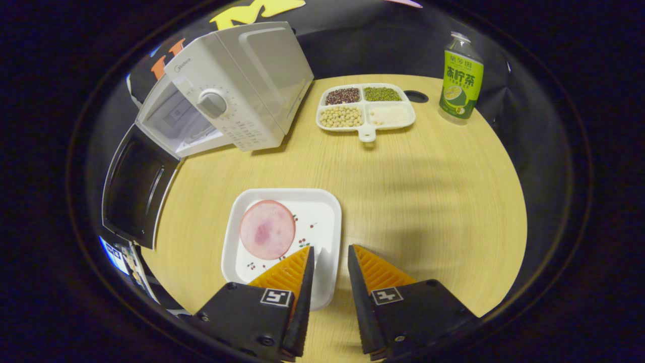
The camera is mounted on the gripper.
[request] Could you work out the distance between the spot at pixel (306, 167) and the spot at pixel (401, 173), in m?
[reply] 0.126
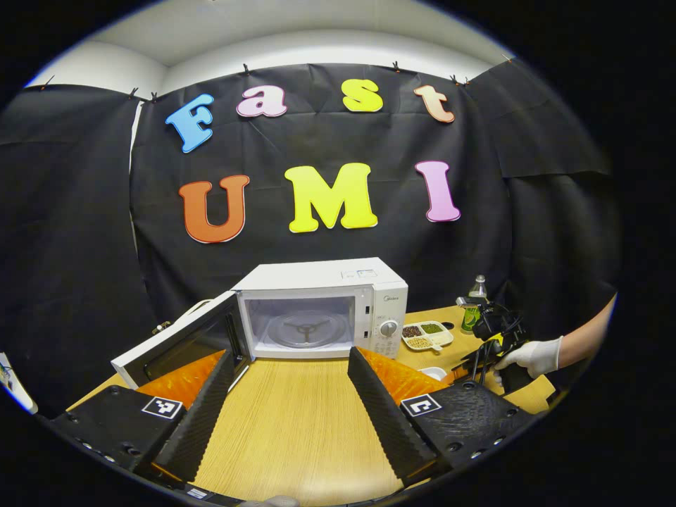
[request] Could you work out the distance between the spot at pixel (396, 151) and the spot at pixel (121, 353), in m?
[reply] 1.581
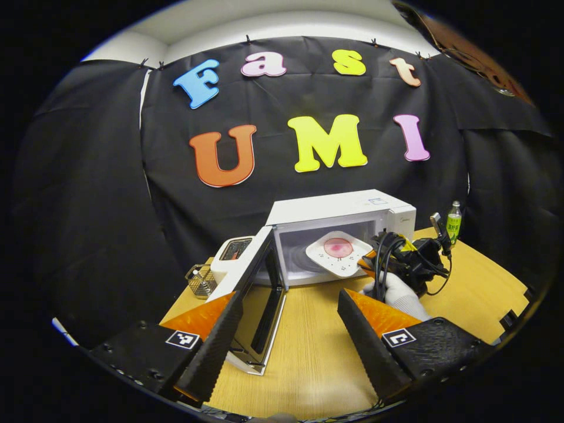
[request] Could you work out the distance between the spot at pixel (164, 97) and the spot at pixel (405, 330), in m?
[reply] 1.199
